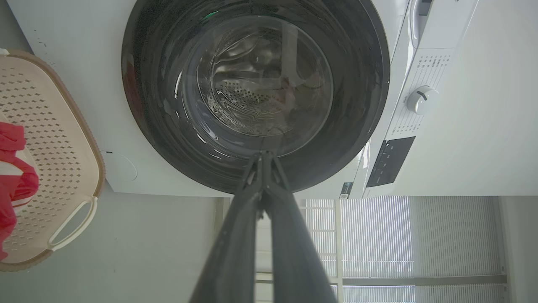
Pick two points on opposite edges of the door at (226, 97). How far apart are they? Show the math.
Actual size ~ 49.3 cm
Opposite edges: (126, 97), (386, 97)
Size in the image = 386 - 126 = 260 px
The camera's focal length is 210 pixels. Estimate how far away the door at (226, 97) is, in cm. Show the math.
Distance from the camera = focal length * actual size / size in the image = 210 * 49.3 / 260 = 39.8 cm
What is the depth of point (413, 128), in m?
0.467
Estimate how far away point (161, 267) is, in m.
0.937
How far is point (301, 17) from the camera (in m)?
0.339
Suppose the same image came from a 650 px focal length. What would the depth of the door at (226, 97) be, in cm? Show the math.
Distance from the camera = focal length * actual size / size in the image = 650 * 49.3 / 260 = 123.2 cm
